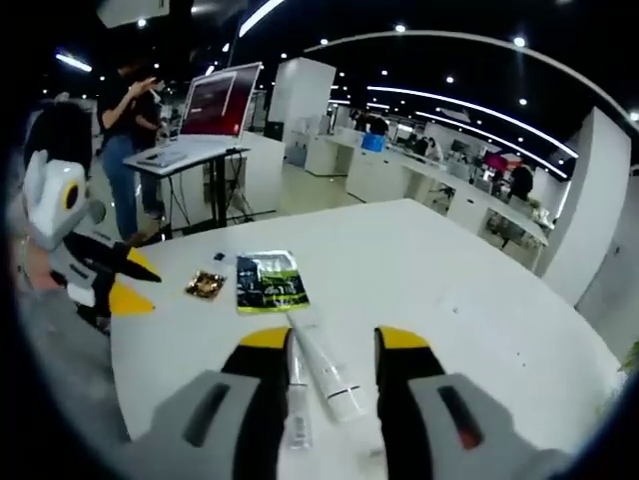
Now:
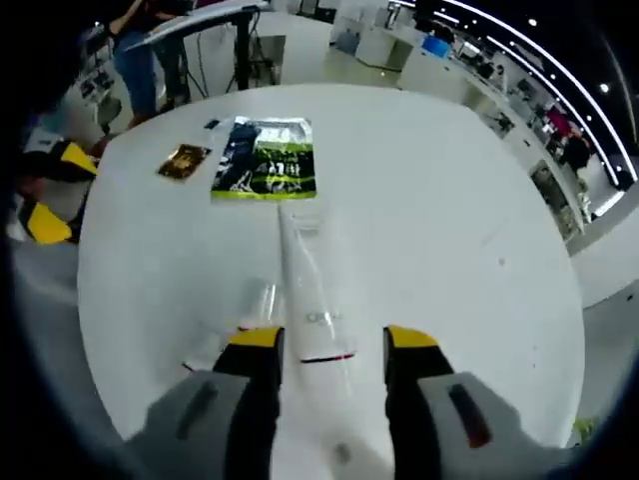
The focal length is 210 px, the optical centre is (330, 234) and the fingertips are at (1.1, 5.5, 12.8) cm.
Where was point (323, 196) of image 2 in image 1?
[315, 304]
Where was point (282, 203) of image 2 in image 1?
[288, 312]
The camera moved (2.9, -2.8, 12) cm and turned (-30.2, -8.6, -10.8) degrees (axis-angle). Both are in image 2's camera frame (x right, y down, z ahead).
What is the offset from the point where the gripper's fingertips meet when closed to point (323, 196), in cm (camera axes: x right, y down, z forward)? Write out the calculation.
Same point in image 1: (315, 304)
Lens distortion: too large to triangulate
Depth by eye ≈ 23.0 cm
Right of the camera = (x - centre x) · depth / focal length = (323 - 330) · 23.0 / 210 = -0.8 cm
Down from the camera = (y - centre y) · depth / focal length = (196 - 234) · 23.0 / 210 = -4.2 cm
Offset = (right, down, depth) - fingertips = (-0.8, -4.2, 23.0) - (1.1, 5.5, 12.8) = (-1.9, -9.7, 10.2) cm
Between the fingers? no
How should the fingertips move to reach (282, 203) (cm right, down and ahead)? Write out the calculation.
Same point in image 1: (288, 312)
Lens distortion: too large to triangulate
Depth by eye ≈ 21.5 cm
Right of the camera ≈ -5.1 cm
Down from the camera ≈ -3.3 cm
Offset = (right, down, depth) - fingertips = (-5.1, -3.3, 21.5) - (1.1, 5.5, 12.8) = (-6.2, -8.8, 8.7) cm
Between the fingers? no
